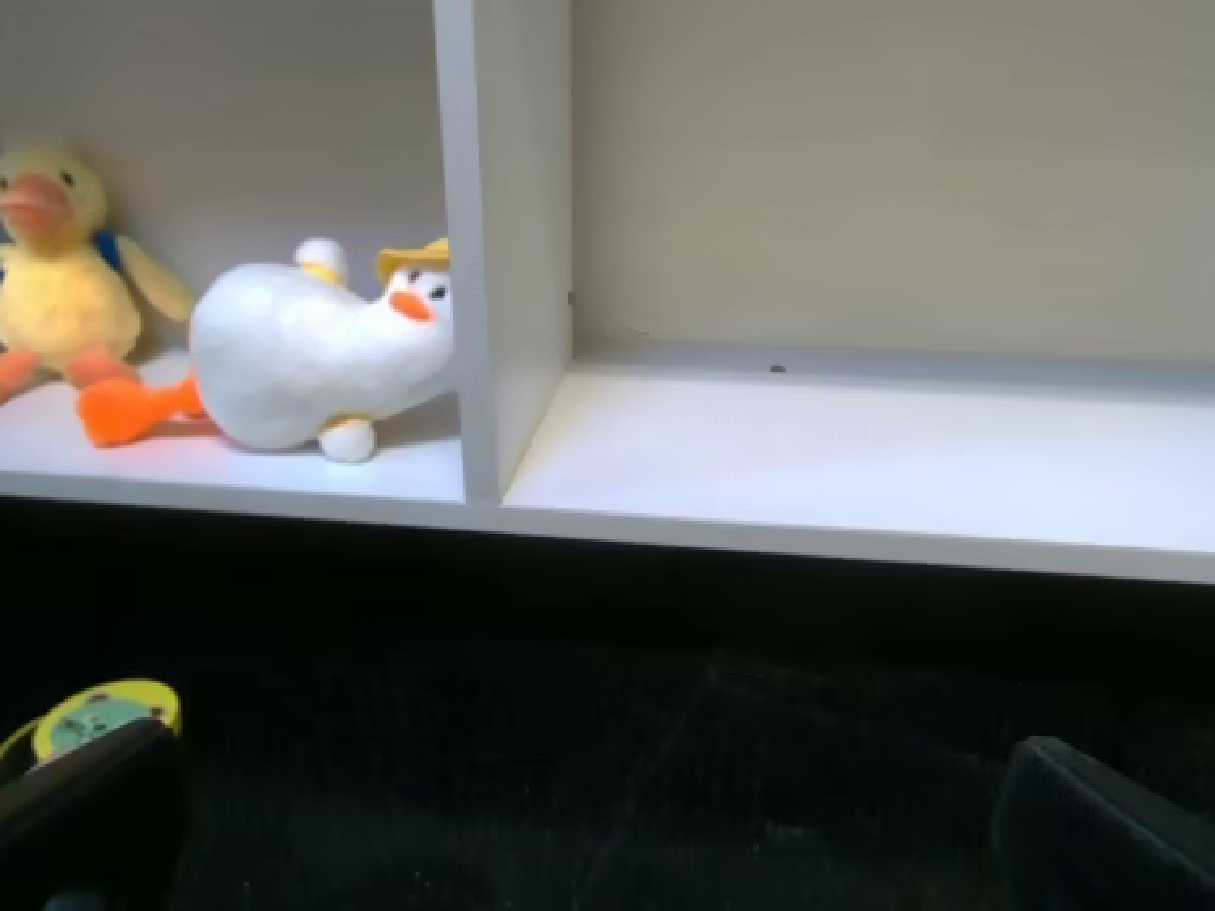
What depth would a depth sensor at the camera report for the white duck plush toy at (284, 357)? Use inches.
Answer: 13.1
